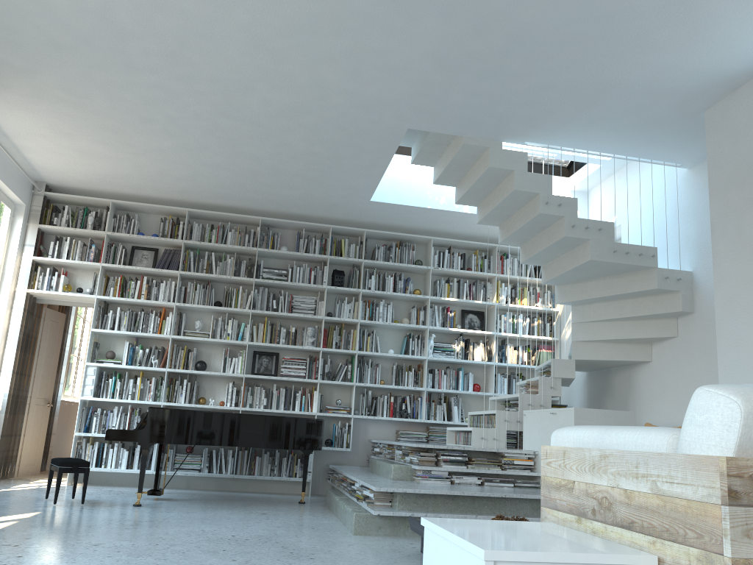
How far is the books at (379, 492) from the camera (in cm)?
499.7
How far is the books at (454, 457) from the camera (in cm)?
564.4
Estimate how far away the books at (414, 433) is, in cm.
771.4
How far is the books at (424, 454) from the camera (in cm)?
572.6
